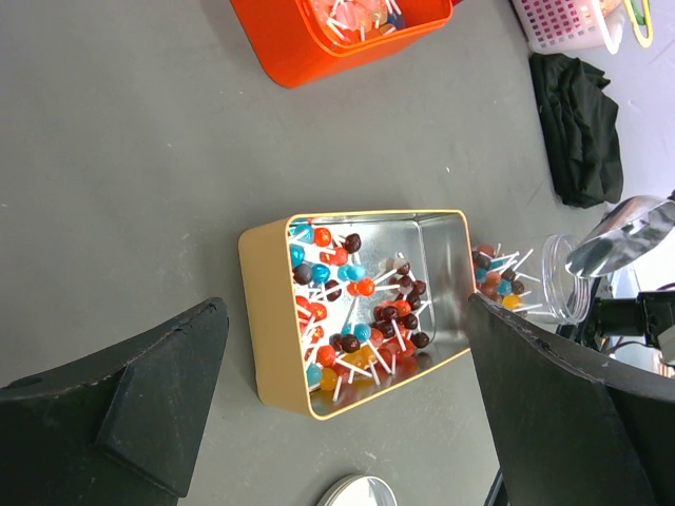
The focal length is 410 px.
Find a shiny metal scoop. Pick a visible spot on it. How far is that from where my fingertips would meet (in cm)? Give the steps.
Where the fingertips would meet: pixel (345, 306), depth ≈ 14.9 cm
Shiny metal scoop: pixel (640, 221), depth ≈ 37.5 cm
Ahead = object depth - fingertip depth = 37.5 - 14.9 = 22.6 cm
Right of the fingertips ≈ 27.3 cm
Down from the fingertips ≈ -4.8 cm
Total distance = √(ahead² + right² + down²) = √(22.6² + 27.3² + (-4.8)²) = 35.8 cm
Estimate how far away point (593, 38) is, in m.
0.566
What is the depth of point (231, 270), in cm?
25.2
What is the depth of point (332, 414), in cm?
22.9
